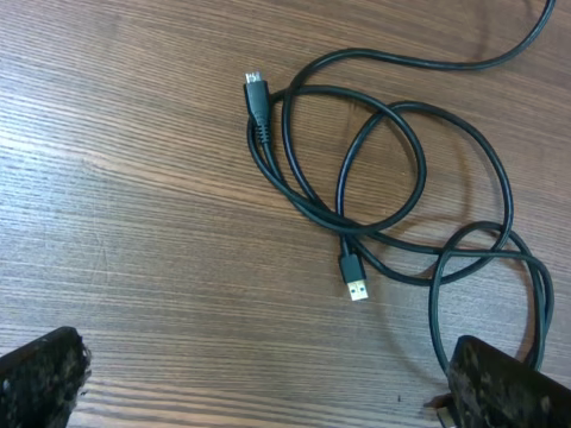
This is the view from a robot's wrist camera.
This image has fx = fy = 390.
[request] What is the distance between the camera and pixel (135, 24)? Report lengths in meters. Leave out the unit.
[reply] 0.237
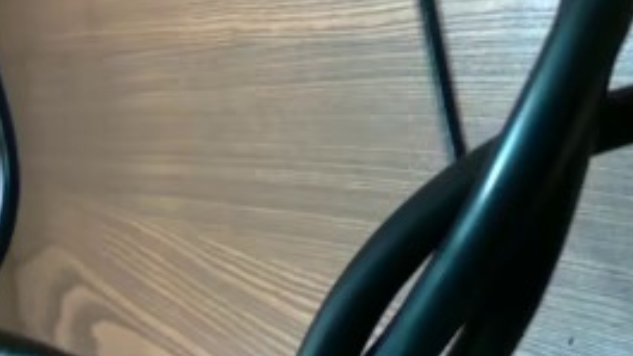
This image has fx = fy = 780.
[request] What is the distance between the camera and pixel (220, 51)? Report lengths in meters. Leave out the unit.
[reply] 0.455
